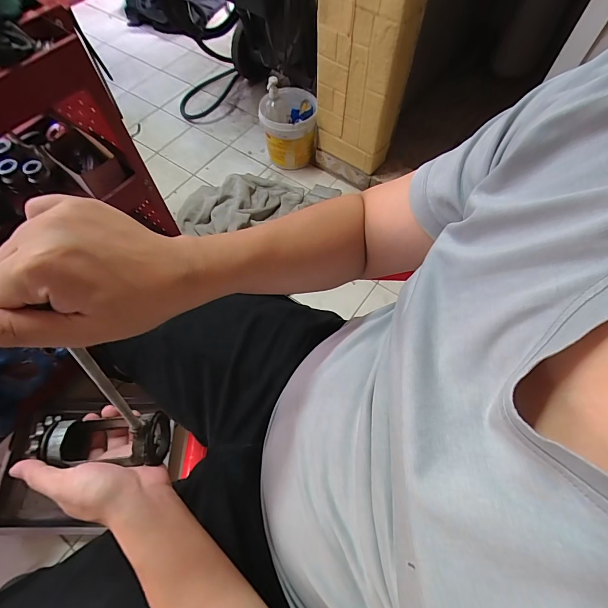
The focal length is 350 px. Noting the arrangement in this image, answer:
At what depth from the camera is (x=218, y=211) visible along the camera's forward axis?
111.6 centimetres

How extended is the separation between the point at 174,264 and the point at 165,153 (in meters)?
1.198

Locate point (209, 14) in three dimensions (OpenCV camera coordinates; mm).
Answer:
(-390, -1202, 1453)

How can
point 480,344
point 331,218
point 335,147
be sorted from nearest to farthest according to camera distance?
point 480,344 → point 331,218 → point 335,147

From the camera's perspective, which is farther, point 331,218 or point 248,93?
point 248,93

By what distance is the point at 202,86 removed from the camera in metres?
1.345

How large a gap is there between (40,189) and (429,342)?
856 millimetres

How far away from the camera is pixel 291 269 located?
0.300 metres

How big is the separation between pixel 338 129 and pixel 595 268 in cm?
107.3

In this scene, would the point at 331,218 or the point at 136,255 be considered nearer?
the point at 136,255

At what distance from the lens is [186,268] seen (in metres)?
0.227

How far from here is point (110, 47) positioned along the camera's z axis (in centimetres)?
141.1

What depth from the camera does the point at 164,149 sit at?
4.040 ft

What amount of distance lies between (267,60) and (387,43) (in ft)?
1.714

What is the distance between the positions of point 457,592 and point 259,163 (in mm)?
1299

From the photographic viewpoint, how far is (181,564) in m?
0.266

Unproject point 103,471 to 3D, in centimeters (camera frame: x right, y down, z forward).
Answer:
(-16.6, 13.8, 29.0)

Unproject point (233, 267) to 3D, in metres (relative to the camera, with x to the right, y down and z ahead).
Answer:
(-0.051, -0.026, 0.251)

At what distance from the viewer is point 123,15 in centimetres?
144.7

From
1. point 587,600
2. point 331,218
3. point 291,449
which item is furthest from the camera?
point 331,218

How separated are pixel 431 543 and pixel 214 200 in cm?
111.1

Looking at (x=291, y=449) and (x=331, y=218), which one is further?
(x=331, y=218)

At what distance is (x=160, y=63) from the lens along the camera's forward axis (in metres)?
1.396
